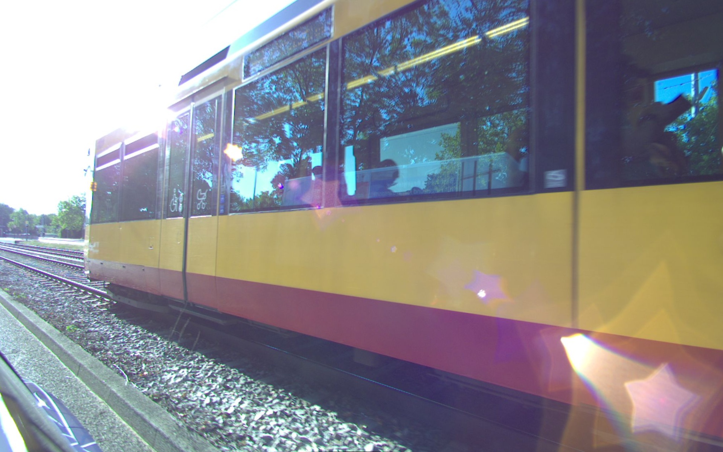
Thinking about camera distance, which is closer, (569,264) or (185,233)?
(569,264)

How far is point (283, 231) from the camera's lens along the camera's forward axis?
10.9 ft

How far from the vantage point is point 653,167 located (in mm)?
1598

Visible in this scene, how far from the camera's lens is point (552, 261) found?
6.17 ft

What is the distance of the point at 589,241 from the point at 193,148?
4.27m

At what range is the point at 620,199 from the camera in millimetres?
1707

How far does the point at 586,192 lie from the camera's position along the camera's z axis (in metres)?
1.80

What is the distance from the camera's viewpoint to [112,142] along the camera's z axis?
6713 millimetres

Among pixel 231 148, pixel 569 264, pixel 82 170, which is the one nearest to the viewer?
pixel 569 264

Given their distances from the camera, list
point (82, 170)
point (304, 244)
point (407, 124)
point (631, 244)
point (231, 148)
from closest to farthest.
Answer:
point (631, 244) → point (407, 124) → point (304, 244) → point (231, 148) → point (82, 170)

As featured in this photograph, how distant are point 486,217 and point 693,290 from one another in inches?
36.1

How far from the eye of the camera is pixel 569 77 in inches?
73.5

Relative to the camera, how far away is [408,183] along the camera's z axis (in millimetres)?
2462

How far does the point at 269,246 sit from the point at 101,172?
19.9 feet

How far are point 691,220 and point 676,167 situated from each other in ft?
0.72

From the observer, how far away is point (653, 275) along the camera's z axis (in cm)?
161

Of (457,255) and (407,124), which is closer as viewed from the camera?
(457,255)

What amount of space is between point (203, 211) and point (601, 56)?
151 inches

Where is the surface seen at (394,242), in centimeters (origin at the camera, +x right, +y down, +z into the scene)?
(26, 12, 253)

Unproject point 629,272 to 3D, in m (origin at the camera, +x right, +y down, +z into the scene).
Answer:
(1.22, 0.21, 1.67)

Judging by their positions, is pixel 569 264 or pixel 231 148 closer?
pixel 569 264

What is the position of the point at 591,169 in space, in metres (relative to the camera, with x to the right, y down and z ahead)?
(1.12, -0.25, 1.79)

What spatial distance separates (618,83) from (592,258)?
2.63ft
